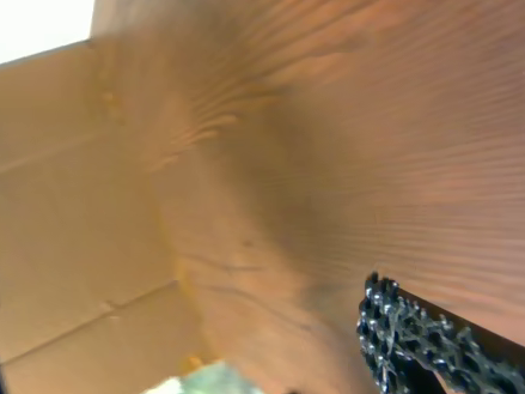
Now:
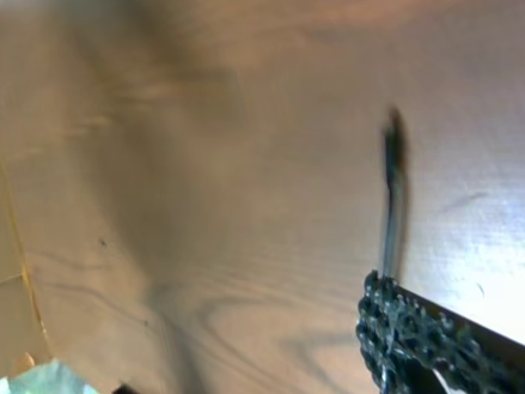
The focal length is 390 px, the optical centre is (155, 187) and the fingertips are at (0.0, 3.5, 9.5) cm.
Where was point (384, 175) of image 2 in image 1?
out of view
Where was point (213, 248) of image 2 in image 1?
[371, 244]
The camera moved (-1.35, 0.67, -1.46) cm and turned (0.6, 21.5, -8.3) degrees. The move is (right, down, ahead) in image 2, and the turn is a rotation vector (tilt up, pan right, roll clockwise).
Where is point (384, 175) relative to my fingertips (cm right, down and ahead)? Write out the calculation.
In image 1: out of view, so can't triangulate
Depth ≈ 21.8 cm
Right of the camera ≈ 13.0 cm
Down from the camera ≈ -0.7 cm
Offset = (right, down, depth) - fingertips = (13.0, -0.7, 21.8) - (0.0, 3.5, 9.5) = (13.0, -4.2, 12.3) cm
Between the fingers? no
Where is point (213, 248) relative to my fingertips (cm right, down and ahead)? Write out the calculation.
In image 1: (371, 244)
Lens distortion: small, but the shift is too small to rely on once the turn is undone
Depth ≈ 35.1 cm
Right of the camera = (x - centre x) · depth / focal length = (213 - 155) · 35.1 / 390 = 5.2 cm
Down from the camera = (y - centre y) · depth / focal length = (248 - 187) · 35.1 / 390 = 5.5 cm
Offset = (right, down, depth) - fingertips = (5.2, 5.5, 35.1) - (0.0, 3.5, 9.5) = (5.2, 2.0, 25.6) cm
Between the fingers? no
